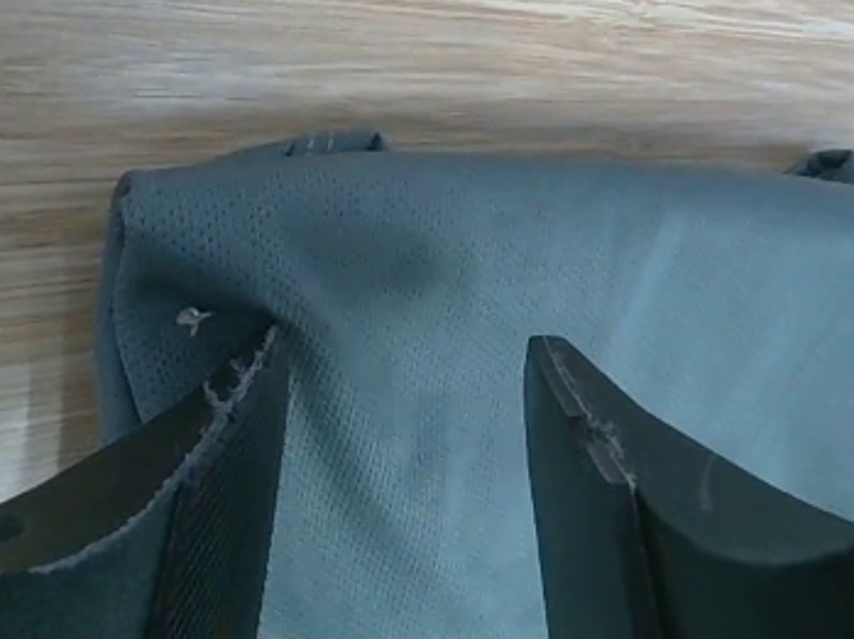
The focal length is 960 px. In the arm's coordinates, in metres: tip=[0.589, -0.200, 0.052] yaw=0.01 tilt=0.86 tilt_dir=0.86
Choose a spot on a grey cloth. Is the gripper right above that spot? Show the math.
Grey cloth: pixel (808, 321)
Spot straight below the gripper: (369, 320)
Error right in the picture ≈ 0.126 m
Error up in the picture ≈ -0.028 m
Picture right, in the arm's axes = (cos(yaw), sin(yaw)) = (cos(0.01), sin(0.01)) = (1.000, 0.010)
Picture up, in the arm's axes = (-sin(yaw), cos(yaw)) = (-0.010, 1.000)
Move = error right × picture right + error up × picture up = 0.126 × (1.000, 0.010) + (-0.028) × (-0.010, 1.000) = (0.126, -0.027) m
New position = tip + move = (0.589, -0.200) + (0.126, -0.027) = (0.715, -0.227) m
Distance to move = √(0.126² + (-0.027)²) = 0.129 m
Lined up (within 0.02 m)? 0.129 ≥ 0.02, so no
